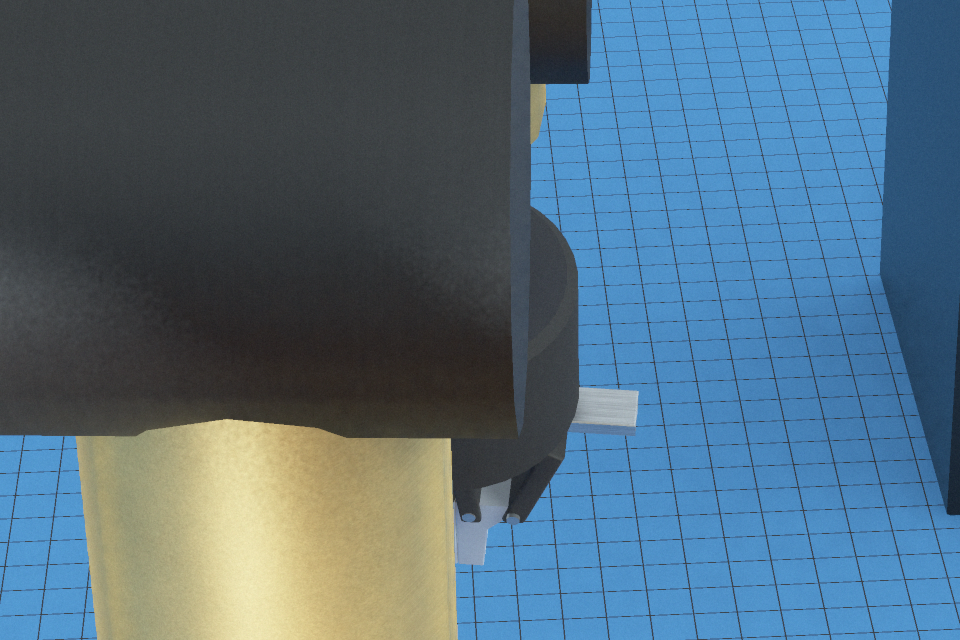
Prompt: What distance separates pixel (422, 482) from the camera (meters)?
Response: Around 0.57m

Prompt: How far is pixel (538, 245) from me, looking through this camera (meters)?
Response: Around 1.06m

Prompt: Is distance camera to pixel (90, 638) smaller than 4m?
Response: Yep

Prompt: Does pixel (653, 48) appear closer to the camera than pixel (75, 527) in this picture?
Response: Nope

Prompt: Which is the more faraway one, pixel (565, 555) or pixel (452, 601)?
Response: Pixel (565, 555)

Prompt: What's the 3D distance pixel (653, 48) to pixel (538, 245) (meters)?
Response: Around 2.37m

